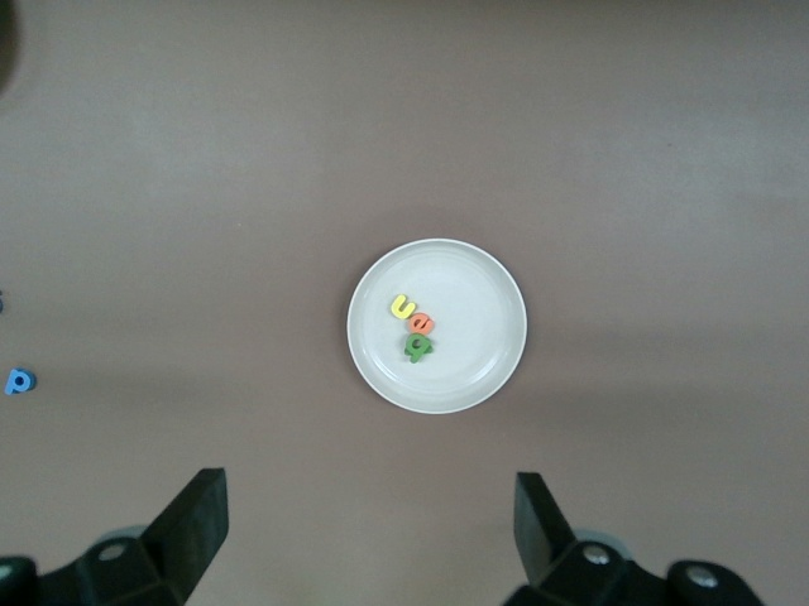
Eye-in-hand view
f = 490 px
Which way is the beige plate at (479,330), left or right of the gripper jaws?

Right.

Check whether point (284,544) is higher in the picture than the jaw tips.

No.

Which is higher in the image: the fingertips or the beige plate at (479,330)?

The beige plate at (479,330).

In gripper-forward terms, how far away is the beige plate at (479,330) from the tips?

15.6 inches.

